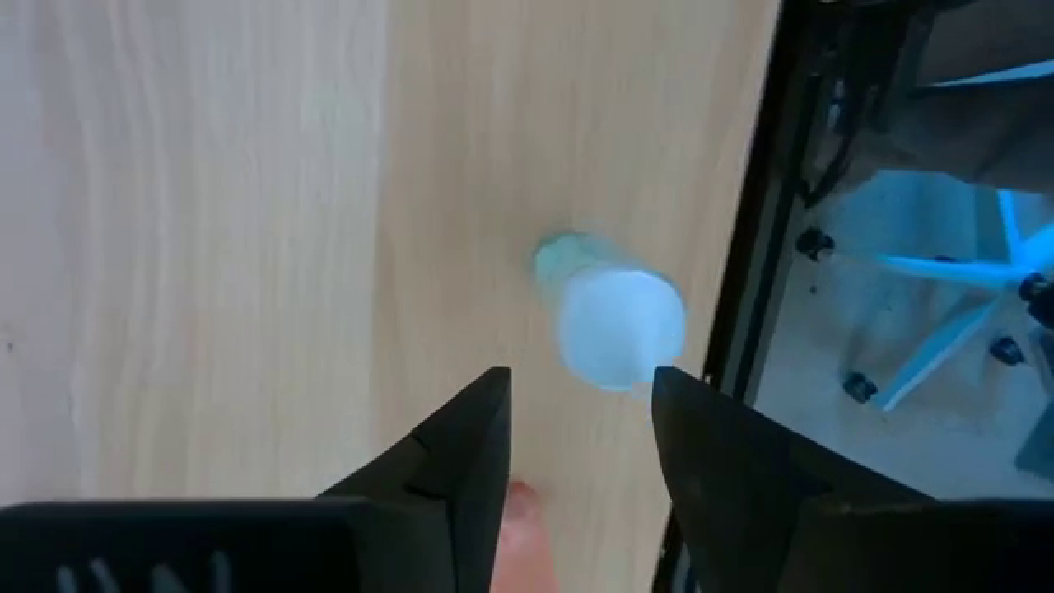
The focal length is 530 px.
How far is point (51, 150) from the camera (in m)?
0.142
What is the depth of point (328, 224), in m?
0.157
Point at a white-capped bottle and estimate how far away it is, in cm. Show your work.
Location: (620, 323)
Edge pixels: (554, 325), (674, 284)
Size in the image = √((674 - 554)² + (325 - 284)²) = 127 px
Real size ≈ 2.7 cm
Distance = focal length · real size / size in the image = 530 · 2.7 / 127 = 11.3 cm
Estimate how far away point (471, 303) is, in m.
0.170
